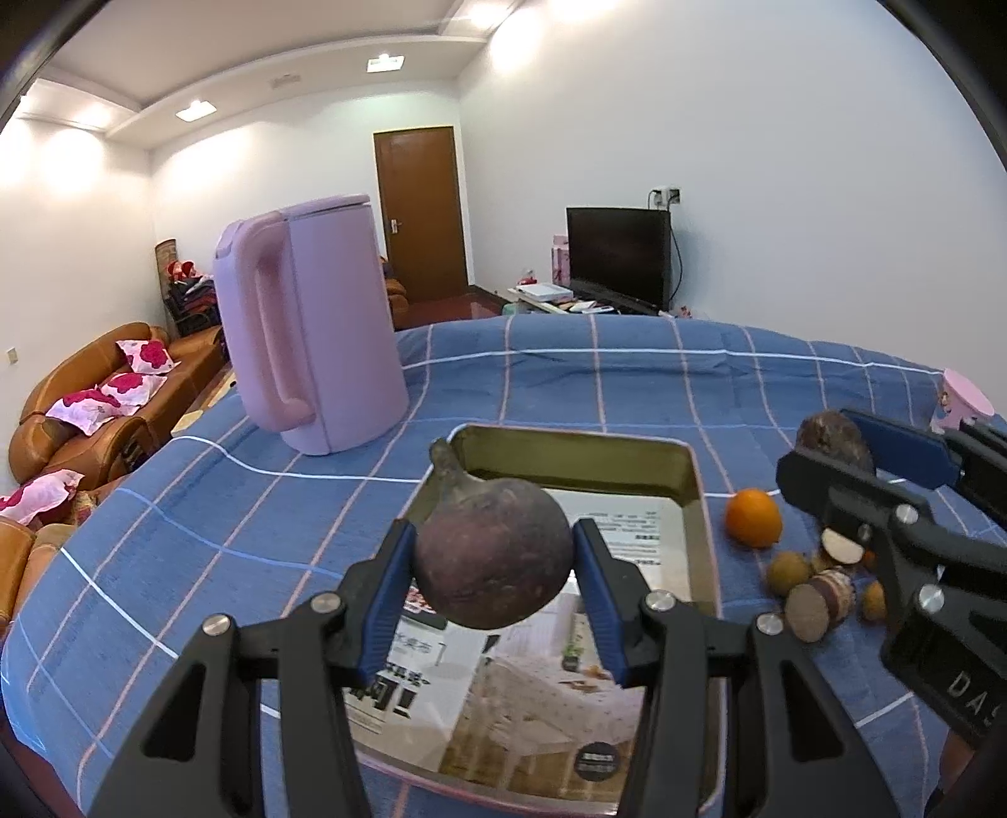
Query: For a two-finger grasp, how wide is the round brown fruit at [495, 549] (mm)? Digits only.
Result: 42
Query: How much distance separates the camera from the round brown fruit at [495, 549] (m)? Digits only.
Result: 0.093
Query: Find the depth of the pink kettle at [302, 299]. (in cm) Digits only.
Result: 25.2
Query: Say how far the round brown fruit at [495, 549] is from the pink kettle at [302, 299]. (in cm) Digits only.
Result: 24.9
